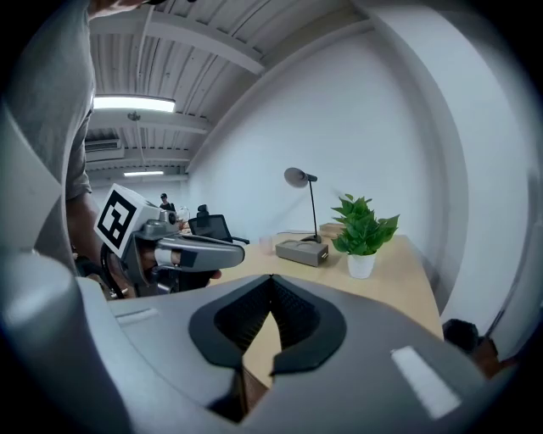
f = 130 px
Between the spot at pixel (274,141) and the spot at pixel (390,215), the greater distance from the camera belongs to the spot at pixel (274,141).
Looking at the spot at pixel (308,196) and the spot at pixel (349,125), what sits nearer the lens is the spot at pixel (349,125).
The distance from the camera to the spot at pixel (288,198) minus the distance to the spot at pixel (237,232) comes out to -2.6ft.
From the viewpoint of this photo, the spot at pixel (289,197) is 4.0ft away.
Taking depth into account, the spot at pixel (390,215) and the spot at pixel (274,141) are 3.9ft apart.
